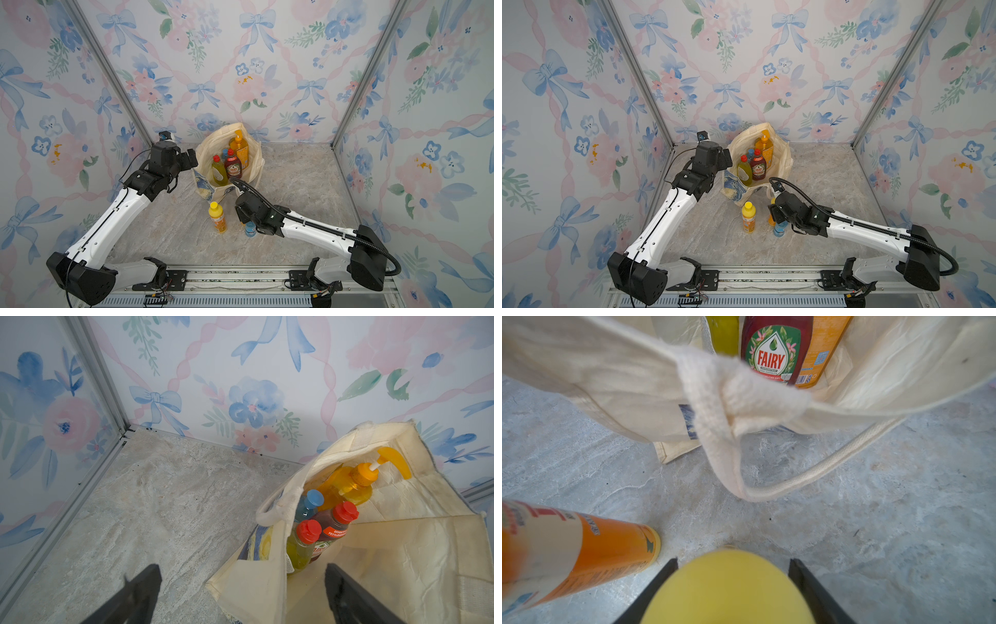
Determine how far the end effector tips are from the cream shopping bag @ <401, 555>. No need to be exact. Tell me briefly.
Around 33 centimeters to the cream shopping bag @ <401, 555>.
Say whether the arm needs to shift left or right to align with the big orange pump bottle @ <347, 481>. Tell me briefly.
Right.
Is the big orange pump bottle @ <347, 481> still farther away than 27 centimeters along the line the tool tip is pointing? Reply YES or NO.
NO
